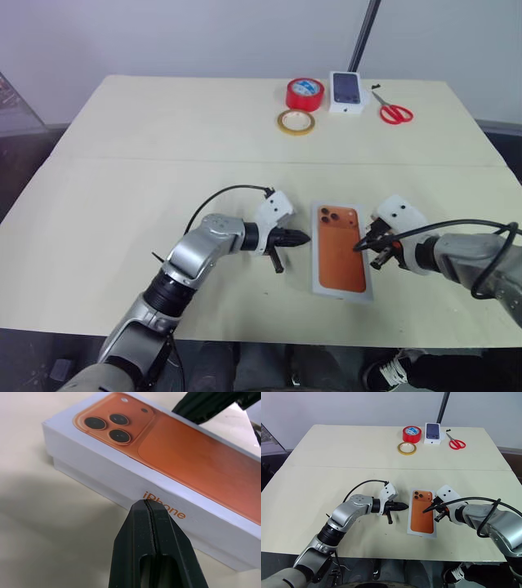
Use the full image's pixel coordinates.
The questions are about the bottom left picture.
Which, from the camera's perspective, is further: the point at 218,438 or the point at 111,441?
the point at 218,438

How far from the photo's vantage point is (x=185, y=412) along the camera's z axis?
156mm

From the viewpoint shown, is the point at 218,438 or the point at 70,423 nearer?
the point at 70,423

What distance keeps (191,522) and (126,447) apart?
0.199 feet

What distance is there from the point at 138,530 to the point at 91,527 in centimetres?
5.4

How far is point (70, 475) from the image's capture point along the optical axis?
4.84 inches

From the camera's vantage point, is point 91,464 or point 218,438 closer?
point 91,464

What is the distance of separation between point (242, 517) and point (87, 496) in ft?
0.329

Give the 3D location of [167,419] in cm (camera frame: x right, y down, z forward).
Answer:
(3.1, -6.0, 13.5)

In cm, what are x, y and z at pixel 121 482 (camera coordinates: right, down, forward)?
(-0.6, -0.5, 10.0)

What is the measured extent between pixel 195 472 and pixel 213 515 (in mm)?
30

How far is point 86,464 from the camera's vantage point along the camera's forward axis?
0.102 m

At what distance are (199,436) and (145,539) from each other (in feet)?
0.364

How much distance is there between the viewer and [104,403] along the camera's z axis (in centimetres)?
12.4

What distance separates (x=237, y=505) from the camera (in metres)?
0.093

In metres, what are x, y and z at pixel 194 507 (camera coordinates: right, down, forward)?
(0.035, 0.009, 0.088)

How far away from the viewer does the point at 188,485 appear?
0.093 metres

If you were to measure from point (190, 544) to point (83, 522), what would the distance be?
7.0cm

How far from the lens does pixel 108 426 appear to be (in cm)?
10.8

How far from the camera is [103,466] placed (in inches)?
3.82

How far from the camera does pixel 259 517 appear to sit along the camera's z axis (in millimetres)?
92
